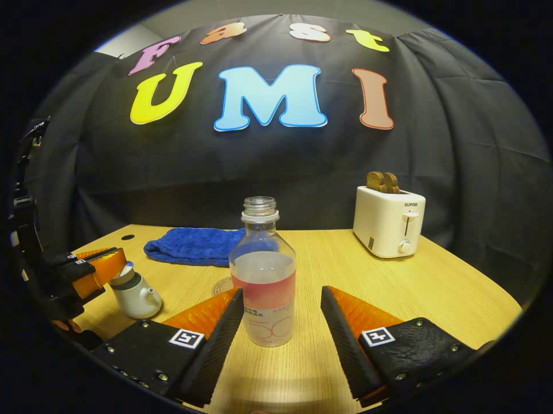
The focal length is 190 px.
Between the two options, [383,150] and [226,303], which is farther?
[383,150]

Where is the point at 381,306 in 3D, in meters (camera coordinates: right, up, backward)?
(0.155, -0.168, -0.204)

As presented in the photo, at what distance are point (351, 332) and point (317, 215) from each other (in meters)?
0.519

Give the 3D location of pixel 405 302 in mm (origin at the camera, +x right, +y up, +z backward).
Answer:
(201, -168, -197)

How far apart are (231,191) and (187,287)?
1.238 feet

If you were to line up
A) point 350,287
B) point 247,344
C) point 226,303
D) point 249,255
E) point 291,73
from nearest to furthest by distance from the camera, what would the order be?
point 226,303 < point 249,255 < point 247,344 < point 350,287 < point 291,73

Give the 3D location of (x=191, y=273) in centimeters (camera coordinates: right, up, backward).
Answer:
(-17.3, -15.2, -32.3)

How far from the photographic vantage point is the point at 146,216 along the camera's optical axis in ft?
2.051

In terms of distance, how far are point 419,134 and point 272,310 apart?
740mm

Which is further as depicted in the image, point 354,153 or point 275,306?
point 354,153

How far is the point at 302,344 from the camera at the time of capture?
0.519 ft

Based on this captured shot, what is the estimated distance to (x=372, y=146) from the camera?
1.680ft

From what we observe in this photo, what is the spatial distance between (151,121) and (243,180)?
0.481 meters

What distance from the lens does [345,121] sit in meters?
0.504

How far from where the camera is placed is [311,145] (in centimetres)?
53.1

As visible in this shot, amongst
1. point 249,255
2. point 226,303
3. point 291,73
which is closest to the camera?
point 226,303

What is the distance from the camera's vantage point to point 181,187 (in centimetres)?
58.9

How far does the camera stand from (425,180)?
50.0 centimetres

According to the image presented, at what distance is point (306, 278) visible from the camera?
12.39 inches

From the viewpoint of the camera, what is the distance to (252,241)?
0.137 meters

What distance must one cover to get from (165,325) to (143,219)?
0.755m

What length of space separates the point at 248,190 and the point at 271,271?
0.469 metres

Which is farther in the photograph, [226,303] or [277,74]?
[277,74]
